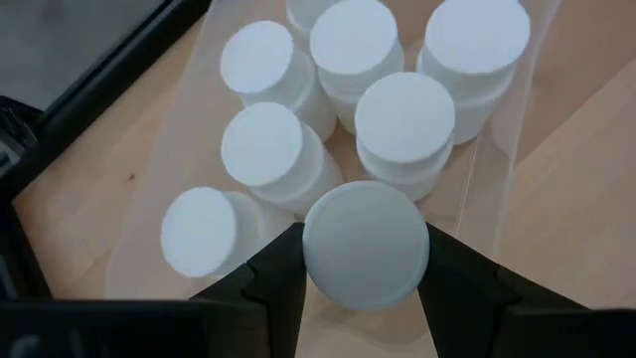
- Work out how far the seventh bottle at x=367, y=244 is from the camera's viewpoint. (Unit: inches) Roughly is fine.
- approximately 4in
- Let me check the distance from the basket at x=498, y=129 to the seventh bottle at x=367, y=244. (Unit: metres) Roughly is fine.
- approximately 0.13m
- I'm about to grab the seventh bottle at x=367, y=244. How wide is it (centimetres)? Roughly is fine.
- approximately 3cm
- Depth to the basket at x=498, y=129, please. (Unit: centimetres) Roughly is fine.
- approximately 18cm
